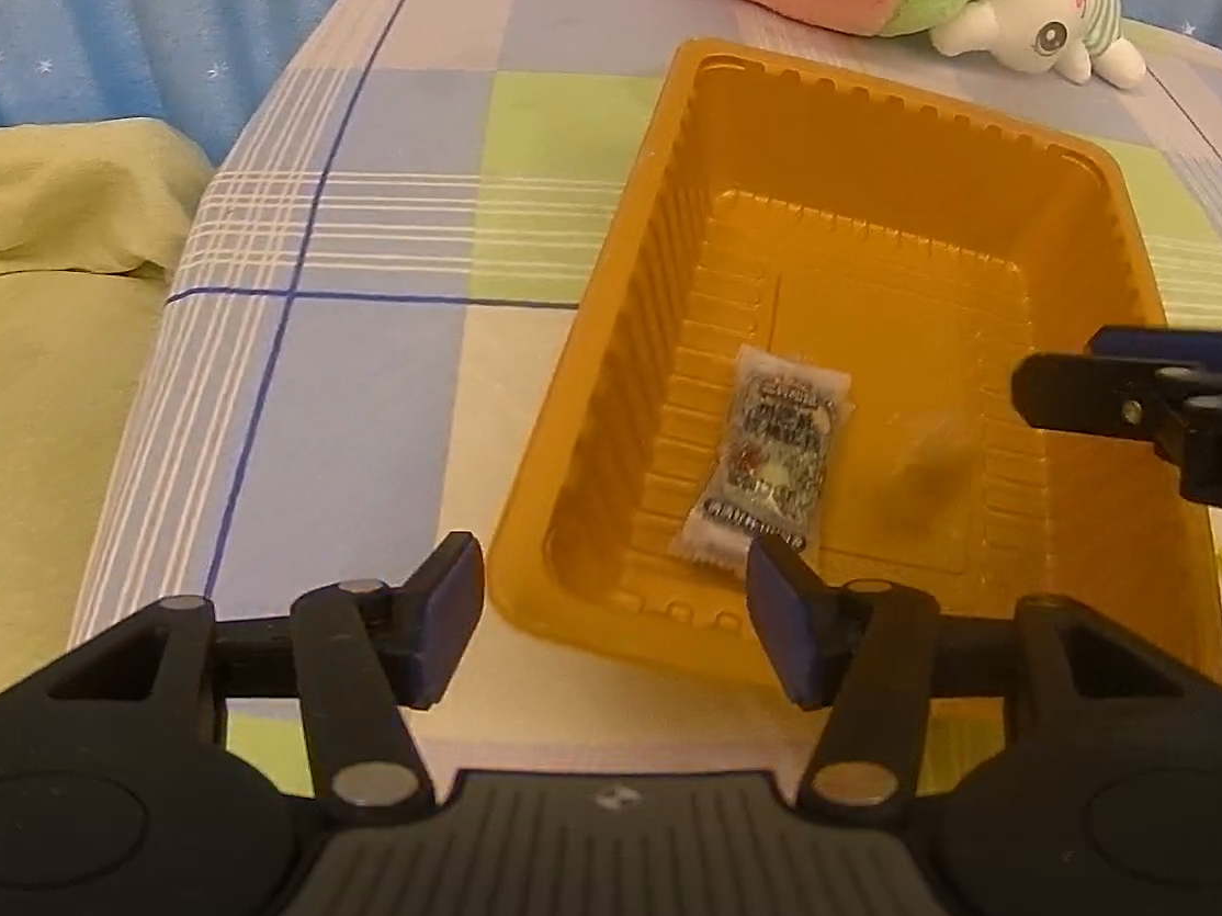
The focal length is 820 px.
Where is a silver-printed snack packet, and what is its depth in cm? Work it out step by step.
Pixel: (770, 463)
Endpoints: (719, 453), (824, 483)
Size in the image = √((824 − 719)² + (483 − 453)²) = 109 px
True size ≈ 3.7 cm
Depth = focal length × true size / size in the image = 820 × 3.7 / 109 = 27.8 cm
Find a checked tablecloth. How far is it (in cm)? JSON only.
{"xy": [417, 183], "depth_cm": 37.3}
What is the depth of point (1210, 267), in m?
0.391
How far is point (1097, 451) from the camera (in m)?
0.269
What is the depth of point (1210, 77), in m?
0.567
